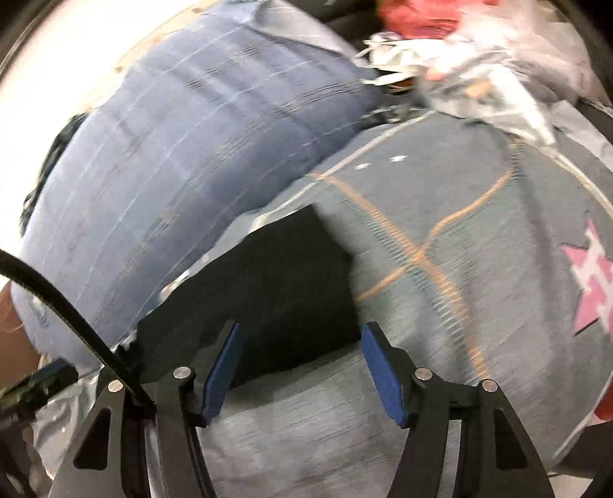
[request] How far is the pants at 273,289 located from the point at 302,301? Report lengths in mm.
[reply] 30 mm.
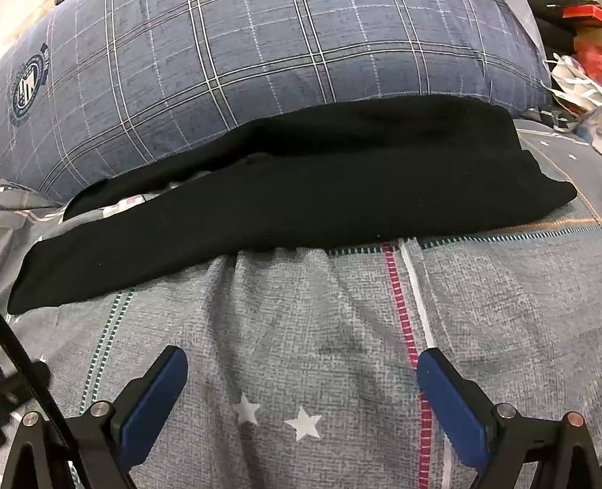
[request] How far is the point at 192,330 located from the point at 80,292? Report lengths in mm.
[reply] 130 mm.
